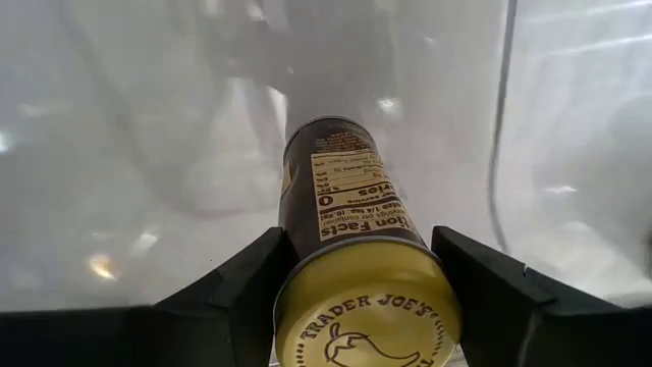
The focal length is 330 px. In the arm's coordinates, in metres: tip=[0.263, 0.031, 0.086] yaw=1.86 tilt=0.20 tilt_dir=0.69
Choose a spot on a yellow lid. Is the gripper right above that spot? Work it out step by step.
Yellow lid: at (369, 289)
Where the gripper would land: (363, 239)
Offset right in the picture: about -0.005 m
Offset up in the picture: about 0.016 m (measured in the arm's xy plane; from this camera angle, the point appears below the landing spot)
Picture right, in the arm's axes = (cos(yaw), sin(yaw)) = (cos(1.86), sin(1.86)) = (-0.285, 0.958)
Picture up, in the arm's axes = (-sin(yaw), cos(yaw)) = (-0.958, -0.285)
Move = offset right * picture right + offset up * picture up = -0.005 * (-0.285, 0.958) + 0.016 * (-0.958, -0.285) = (-0.014, -0.009) m
Target = tip + move = (0.263, 0.031) + (-0.014, -0.009) = (0.249, 0.022) m
Length of the move = sqrt((-0.014)^2 + (-0.009)^2) = 0.017 m
Lined up (within 0.02 m)? 0.017 < 0.02, so yes
